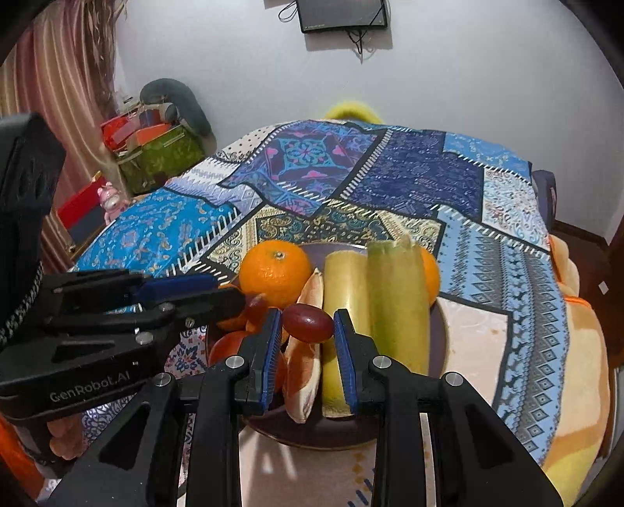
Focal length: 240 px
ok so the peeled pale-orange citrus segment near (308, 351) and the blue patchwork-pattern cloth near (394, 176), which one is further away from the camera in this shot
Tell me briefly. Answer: The blue patchwork-pattern cloth lies farther out.
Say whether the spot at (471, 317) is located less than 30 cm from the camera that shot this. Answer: yep
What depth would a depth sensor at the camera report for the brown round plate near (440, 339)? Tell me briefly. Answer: The camera is 15.7 cm from the brown round plate near (440, 339).
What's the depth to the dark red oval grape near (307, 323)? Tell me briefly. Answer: 11.2 cm.
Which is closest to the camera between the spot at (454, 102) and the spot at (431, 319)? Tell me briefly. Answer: The nearer one is the spot at (431, 319).
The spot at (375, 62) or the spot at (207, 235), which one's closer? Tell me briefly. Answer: Looks like the spot at (207, 235).
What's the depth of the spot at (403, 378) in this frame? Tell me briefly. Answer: It's 6.8 cm away.
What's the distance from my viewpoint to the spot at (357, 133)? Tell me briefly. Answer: It's roughly 44.2 cm from the lens.
